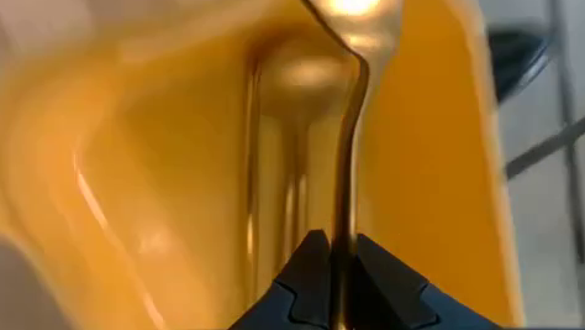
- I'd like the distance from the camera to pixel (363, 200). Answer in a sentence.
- It's 19.9 cm away.
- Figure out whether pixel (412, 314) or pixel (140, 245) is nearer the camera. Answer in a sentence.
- Pixel (412, 314) is closer.
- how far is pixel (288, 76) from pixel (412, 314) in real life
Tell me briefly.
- 13.1 cm or so.
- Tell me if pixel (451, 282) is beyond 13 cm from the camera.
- Yep.
